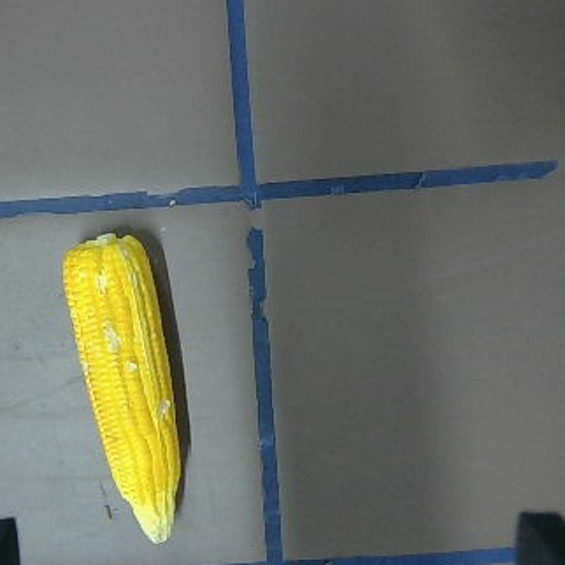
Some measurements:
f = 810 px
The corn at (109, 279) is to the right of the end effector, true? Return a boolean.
False
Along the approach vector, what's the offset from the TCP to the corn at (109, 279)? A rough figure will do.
12 in.
